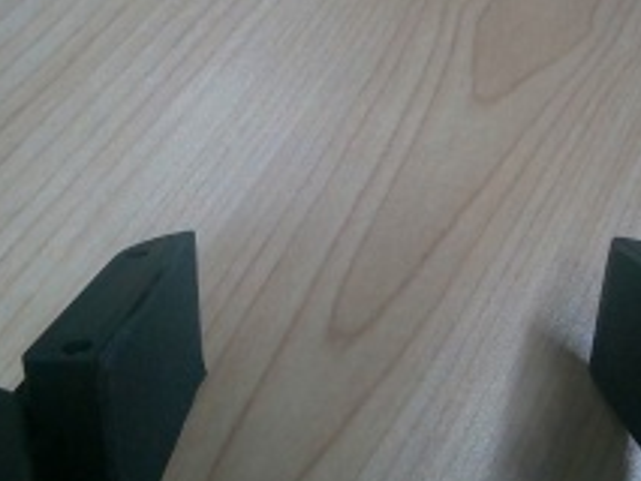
Query: distance camera point (200,100)
Use cm.
Result: That's 13.7 cm.
Query: Checking: how far is point (510,175) from my camera right now in cm?
Result: Around 12.6 cm.
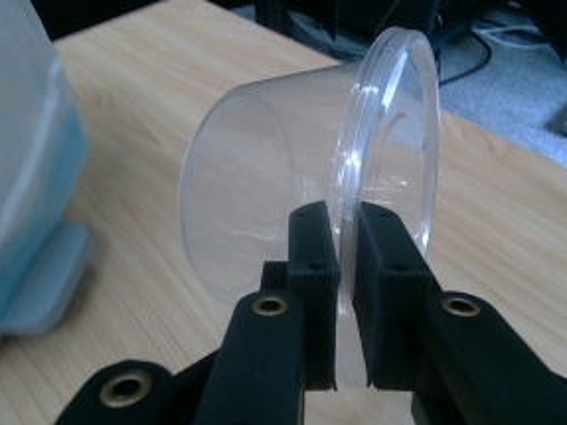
Query: distance camera point (498,129)
Use cm.
Result: That's 130.9 cm.
Query: Checking: how far is point (151,210) from my camera right now in cm?
Result: Around 30.4 cm.
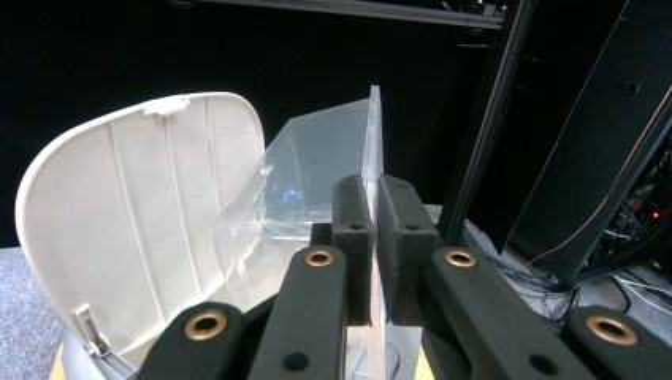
Query: distance camera point (555,127)
Use cm.
Result: That's 121.3 cm.
Query: Checking: how far is point (652,51) from my camera right now in cm?
Result: Around 108.5 cm.
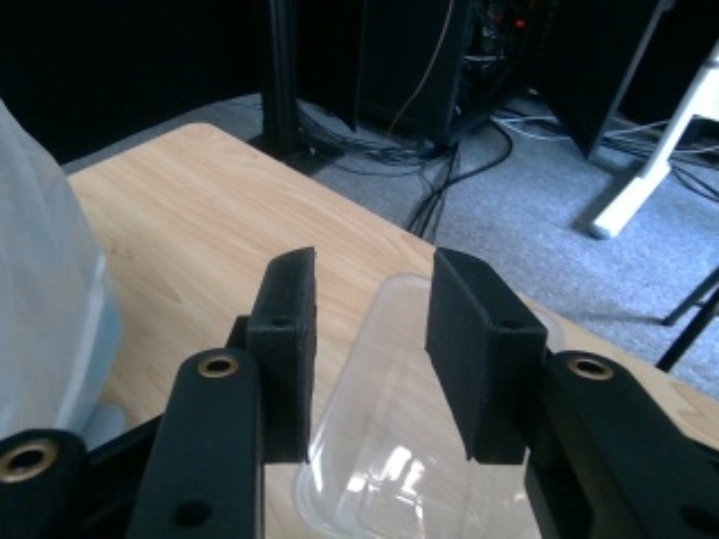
Query: distance camera point (410,495)
Use cm.
Result: That's 29.0 cm.
Query: Checking: how far is the tray at (389,448) from my camera right now in cm?
Result: Around 31.0 cm.
